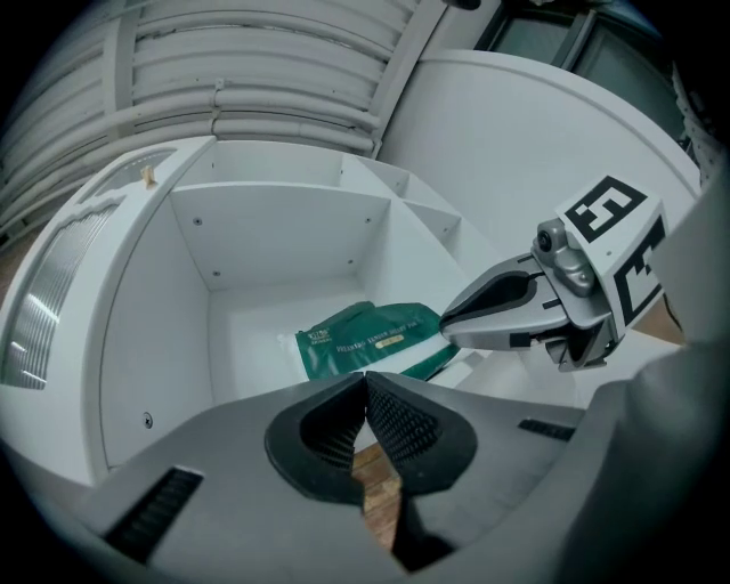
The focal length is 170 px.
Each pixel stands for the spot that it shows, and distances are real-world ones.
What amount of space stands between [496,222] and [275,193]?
864 millimetres

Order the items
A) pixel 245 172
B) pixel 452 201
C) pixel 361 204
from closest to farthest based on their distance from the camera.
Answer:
1. pixel 361 204
2. pixel 245 172
3. pixel 452 201

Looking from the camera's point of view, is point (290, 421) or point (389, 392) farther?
point (389, 392)

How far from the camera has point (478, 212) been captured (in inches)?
27.80

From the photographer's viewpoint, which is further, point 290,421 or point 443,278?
point 443,278

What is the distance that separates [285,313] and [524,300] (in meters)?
0.395

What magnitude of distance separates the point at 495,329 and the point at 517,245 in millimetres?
771

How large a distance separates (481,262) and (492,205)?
44.3cm

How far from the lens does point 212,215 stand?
0.199m

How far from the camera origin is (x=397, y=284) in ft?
1.190

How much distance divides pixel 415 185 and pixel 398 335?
0.659m

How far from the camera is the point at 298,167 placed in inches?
17.21

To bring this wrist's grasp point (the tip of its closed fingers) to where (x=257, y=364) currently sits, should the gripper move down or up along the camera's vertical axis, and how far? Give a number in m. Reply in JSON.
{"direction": "down", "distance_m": 0.087}

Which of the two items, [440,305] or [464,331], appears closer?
[464,331]

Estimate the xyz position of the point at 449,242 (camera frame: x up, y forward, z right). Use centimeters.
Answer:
(15.7, 51.5, 27.4)

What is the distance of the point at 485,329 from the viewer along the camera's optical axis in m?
0.117

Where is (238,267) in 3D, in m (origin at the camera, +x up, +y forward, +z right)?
(0.047, 0.301, -0.254)

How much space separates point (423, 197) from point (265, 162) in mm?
539

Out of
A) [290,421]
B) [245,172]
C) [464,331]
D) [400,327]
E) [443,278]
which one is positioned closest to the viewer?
[290,421]

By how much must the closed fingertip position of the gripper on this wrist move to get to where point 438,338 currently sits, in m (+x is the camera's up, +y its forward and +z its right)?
(0.008, 0.046, 0.063)

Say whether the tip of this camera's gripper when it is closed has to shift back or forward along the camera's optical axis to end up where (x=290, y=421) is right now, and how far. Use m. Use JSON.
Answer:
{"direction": "back", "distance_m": 0.057}

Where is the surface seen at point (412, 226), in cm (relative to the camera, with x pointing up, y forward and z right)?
(12.1, 30.7, 8.8)

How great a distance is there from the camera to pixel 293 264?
363mm

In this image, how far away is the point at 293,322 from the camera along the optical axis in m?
0.356

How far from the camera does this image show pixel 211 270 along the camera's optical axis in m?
0.272

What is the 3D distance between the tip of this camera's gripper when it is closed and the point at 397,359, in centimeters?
3.2

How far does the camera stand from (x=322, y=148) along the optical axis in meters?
0.425
